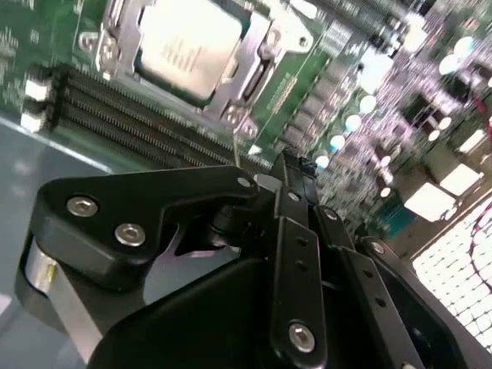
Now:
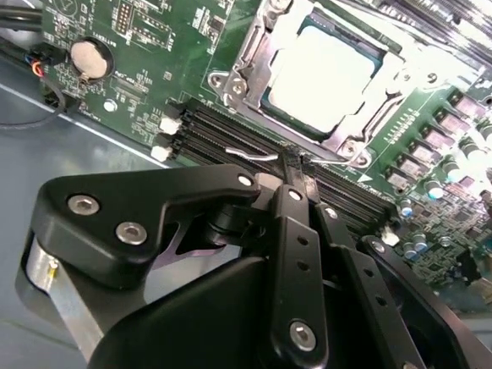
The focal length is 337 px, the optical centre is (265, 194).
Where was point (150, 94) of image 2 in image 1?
[17, 57]
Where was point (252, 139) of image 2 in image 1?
[133, 109]
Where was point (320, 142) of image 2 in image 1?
[202, 109]
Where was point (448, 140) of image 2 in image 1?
[327, 107]
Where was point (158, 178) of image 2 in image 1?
on the gripper
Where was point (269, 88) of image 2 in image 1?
[140, 50]
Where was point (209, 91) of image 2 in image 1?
[82, 56]
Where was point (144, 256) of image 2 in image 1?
on the gripper
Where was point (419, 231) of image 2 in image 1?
hidden
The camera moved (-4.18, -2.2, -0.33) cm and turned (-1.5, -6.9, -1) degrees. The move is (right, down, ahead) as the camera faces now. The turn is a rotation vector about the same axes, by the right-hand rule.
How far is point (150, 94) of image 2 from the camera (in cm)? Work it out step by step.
Same point in image 1: (17, 57)
Lens distortion: small
Without the rotation = (17, 57) rotated by (1.5, 6.9, 1) degrees = (75, 54)
Disparity in x = 75 − 150 = -75 px
Pixels from centre = 75 − 265 = -190 px
Depth = (focal length × move right − pixels from centre × move ahead) ÷ disparity = (337 × (-4.18) − (-190) × (-0.33)) ÷ (-75) = (-1408.66 − 62.7) ÷ (-75) = -1471.36 ÷ (-75) = 19.6 cm
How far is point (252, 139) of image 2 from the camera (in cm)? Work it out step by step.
Same point in image 1: (133, 109)
Lens distortion: small
Without the rotation = (133, 109) rotated by (1.5, 6.9, 1) degrees = (179, 101)
Disparity in x = 179 − 252 = -73 px
Pixels from centre = 179 − 265 = -86 px
Depth = (focal length × move right − pixels from centre × move ahead) ÷ disparity = (337 × (-4.18) − (-86) × (-0.33)) ÷ (-73) = (-1408.66 − 28.38) ÷ (-73) = -1437.04 ÷ (-73) = 19.7 cm
